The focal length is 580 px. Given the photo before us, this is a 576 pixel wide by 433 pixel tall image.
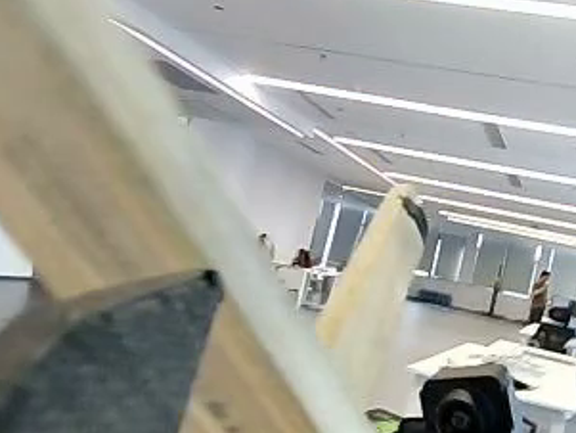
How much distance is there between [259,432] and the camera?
0.198m

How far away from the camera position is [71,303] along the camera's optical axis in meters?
0.079

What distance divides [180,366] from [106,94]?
0.094 m

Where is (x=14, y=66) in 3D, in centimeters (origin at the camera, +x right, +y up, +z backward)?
(-6.3, 3.5, -16.4)

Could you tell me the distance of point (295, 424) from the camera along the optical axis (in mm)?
195

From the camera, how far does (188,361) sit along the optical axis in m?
0.091

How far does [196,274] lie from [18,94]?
0.093 meters

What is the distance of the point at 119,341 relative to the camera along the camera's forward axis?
0.077 m

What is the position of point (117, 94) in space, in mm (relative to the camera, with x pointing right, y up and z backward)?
(-41, 30, -166)

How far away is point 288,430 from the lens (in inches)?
7.73

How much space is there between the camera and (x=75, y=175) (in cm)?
16.9

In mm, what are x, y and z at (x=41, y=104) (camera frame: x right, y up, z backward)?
(-58, 27, -166)

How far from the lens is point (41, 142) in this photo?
16.9 cm

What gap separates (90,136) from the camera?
165 millimetres

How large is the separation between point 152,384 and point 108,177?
0.094 m
